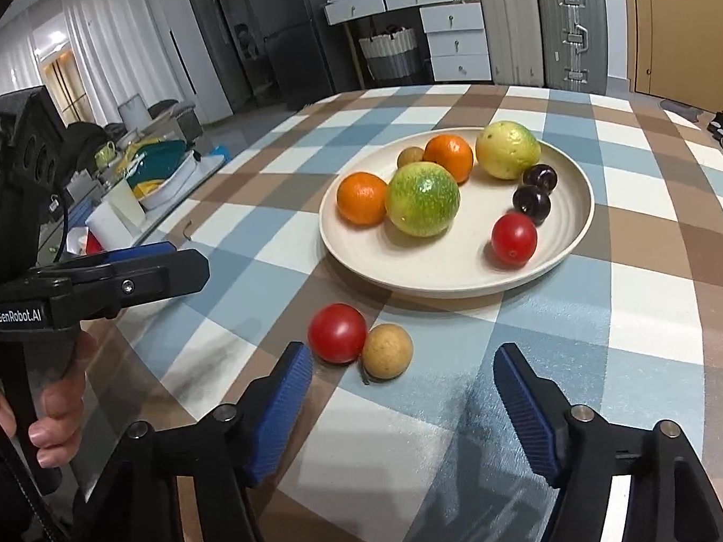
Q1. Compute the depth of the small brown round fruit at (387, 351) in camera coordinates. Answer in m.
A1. 0.149 meters from the camera.

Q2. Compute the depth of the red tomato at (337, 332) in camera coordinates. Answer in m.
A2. 0.158 meters from the camera.

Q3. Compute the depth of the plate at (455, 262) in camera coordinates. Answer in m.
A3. 0.205 meters from the camera.

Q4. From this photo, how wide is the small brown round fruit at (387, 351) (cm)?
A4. It measures about 2.3 centimeters.

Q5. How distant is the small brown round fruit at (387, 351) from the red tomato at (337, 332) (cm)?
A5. roughly 2.8 centimeters

